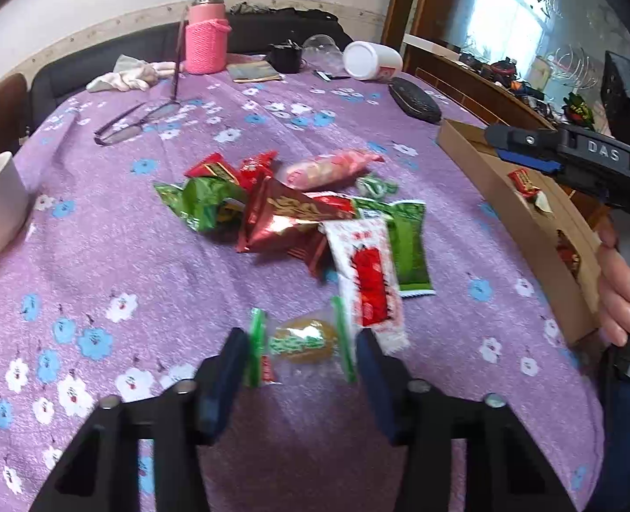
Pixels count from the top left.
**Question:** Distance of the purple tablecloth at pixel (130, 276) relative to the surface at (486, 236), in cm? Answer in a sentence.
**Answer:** I get 27.8 centimetres.

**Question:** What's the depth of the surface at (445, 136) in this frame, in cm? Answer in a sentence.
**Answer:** I'd estimate 29.2 centimetres.

